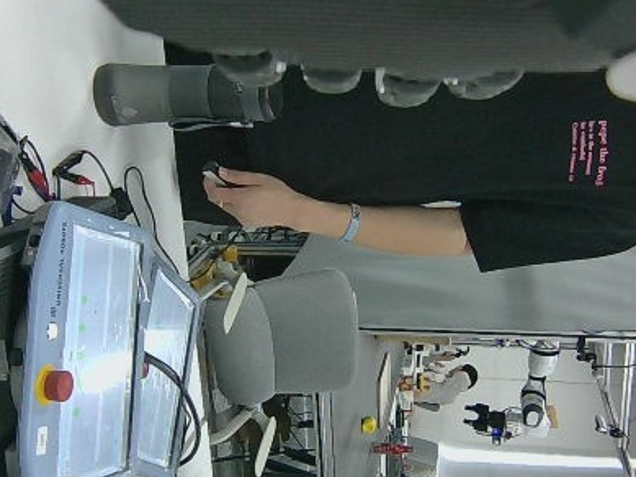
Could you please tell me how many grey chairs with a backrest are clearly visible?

One grey chair

Kindly provide the distance between the spot at (13,242) and the black shirt near (530,177). Say it as you would aloud.

sixty-nine centimetres

Tell me how far it is between the spot at (138,234) and the spot at (555,226). Say it as you would aloud.

sixty-one centimetres

Compute the depth of the spot at (492,216) in camera coordinates. Say it as you would aloud.

one hundred thirteen centimetres

Let me know whether the black shirt near (530,177) is farther from the camera than 200 centimetres. Write 1 for yes and 0 for no.

0

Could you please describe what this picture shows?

In this sideways view of a lab or workshop, a person in a black T-shirt stands by a white table holding a bottle, wires and a device with a red button, with a grey chair and a robot arm in the background.

